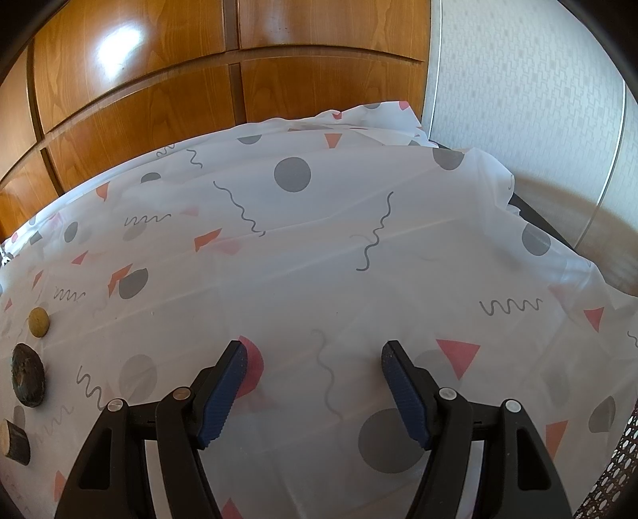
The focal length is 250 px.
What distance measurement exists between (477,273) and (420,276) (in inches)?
1.99

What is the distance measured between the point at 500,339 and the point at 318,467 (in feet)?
0.413

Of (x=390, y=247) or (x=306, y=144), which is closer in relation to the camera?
(x=390, y=247)

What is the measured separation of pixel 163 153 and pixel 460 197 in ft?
1.335

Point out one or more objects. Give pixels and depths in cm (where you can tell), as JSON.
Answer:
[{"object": "small yellow fruit", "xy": [39, 321]}, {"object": "dark chestnut", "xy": [27, 381]}, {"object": "patterned cloth", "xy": [319, 260], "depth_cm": 16.0}]

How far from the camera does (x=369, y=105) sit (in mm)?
290

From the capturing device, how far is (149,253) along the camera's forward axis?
0.174m

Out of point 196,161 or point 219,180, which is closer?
point 219,180

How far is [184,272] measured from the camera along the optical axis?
15.7 cm

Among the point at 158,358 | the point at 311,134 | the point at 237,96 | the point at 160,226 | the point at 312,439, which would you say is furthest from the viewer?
the point at 237,96

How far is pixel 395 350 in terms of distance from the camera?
0.333 feet

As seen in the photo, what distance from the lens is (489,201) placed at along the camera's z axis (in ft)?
0.534

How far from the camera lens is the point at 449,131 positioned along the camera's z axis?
382 millimetres

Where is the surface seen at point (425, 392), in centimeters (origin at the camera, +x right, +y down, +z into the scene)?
(3.9, 4.0, 7.3)

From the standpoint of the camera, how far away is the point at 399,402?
8.5cm

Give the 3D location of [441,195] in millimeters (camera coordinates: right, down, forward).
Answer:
(108, -70, 178)

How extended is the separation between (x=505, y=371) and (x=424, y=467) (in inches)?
2.89

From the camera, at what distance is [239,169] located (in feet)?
0.645
